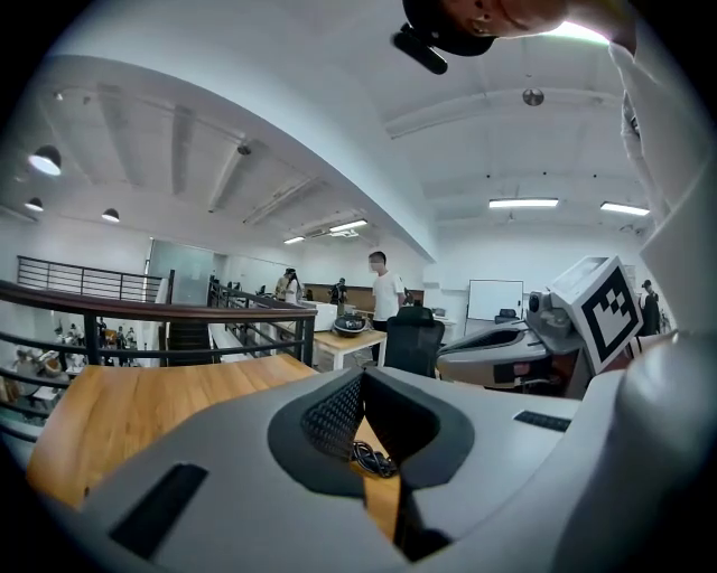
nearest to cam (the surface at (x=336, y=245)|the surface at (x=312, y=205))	the surface at (x=312, y=205)
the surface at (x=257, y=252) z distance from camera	545 cm
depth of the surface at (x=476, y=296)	330 cm
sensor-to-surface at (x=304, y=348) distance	115 cm
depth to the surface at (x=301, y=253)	639 cm
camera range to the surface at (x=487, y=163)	204 cm
